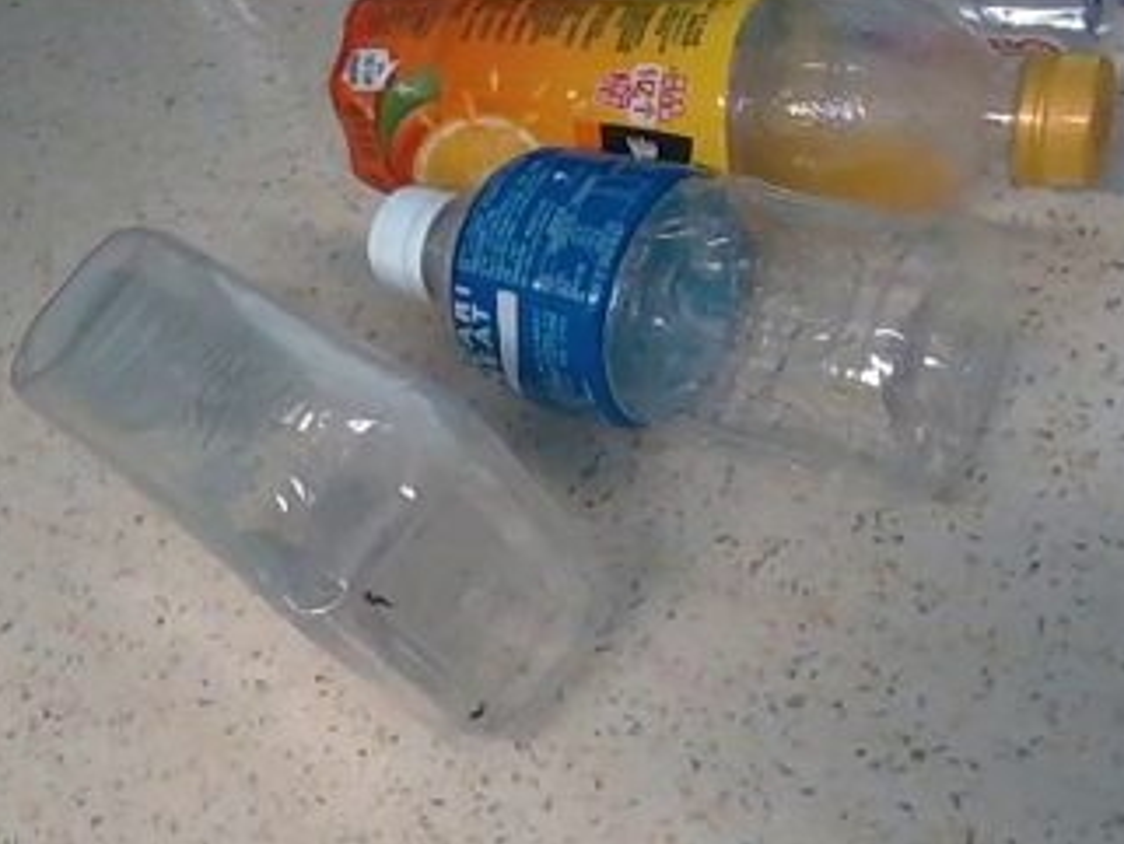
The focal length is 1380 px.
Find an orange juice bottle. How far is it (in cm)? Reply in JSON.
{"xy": [831, 89], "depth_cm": 32.2}
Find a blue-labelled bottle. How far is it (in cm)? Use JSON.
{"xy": [814, 334], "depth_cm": 27.8}
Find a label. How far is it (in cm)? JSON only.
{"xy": [463, 75], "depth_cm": 36.2}
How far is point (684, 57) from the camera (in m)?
0.332
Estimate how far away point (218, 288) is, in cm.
30.2
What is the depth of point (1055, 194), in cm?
34.7
